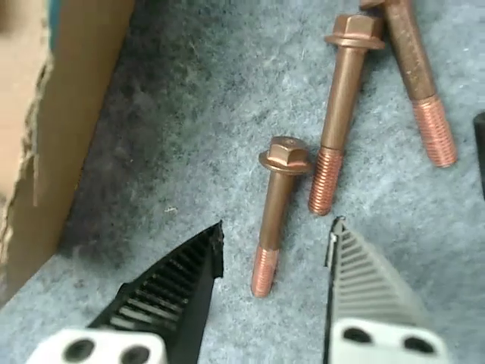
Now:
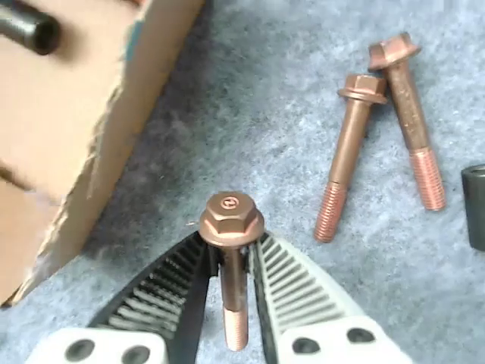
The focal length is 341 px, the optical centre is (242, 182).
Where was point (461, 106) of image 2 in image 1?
[472, 42]
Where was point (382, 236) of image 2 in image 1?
[385, 200]
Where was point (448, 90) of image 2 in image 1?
[456, 23]
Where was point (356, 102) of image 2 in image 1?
[348, 50]
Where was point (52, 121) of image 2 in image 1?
out of view
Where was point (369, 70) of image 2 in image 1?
[361, 8]
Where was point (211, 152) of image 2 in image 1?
[183, 125]
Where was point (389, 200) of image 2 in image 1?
[391, 160]
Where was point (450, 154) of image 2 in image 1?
[459, 100]
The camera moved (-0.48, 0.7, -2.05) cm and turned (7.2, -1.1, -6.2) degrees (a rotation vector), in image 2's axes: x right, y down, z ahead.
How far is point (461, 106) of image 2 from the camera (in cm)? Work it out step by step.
Match in image 1: (472, 42)
Lens distortion: small
With the camera's turn undone = (472, 42) rotated by (-7.2, 1.1, 6.2) degrees = (484, 113)
Disparity in x = 484 - 461 = 23 px
Pixels from centre = 484 - 242 = 242 px
Depth = (focal length × move right - pixels from centre × move ahead) / disparity = (341 × (-0.48) - 242 × (-2.05)) / 23 = (-163.68 - (-496.1)) / 23 = 332.42 / 23 = 14.5 cm
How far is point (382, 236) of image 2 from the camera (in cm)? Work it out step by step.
Match in image 1: (385, 200)
Lens distortion: small
With the camera's turn undone = (385, 200) rotated by (-7.2, 1.1, 6.2) degrees = (390, 260)
Disparity in y = 260 - 236 = 24 px
Pixels from centre = 260 - 182 = 78 px
Depth = (focal length × move down - pixels from centre × move ahead) / disparity = (341 × 0.7 - 78 × (-2.05)) / 24 = (238.7 - (-159.9)) / 24 = 398.6 / 24 = 16.6 cm
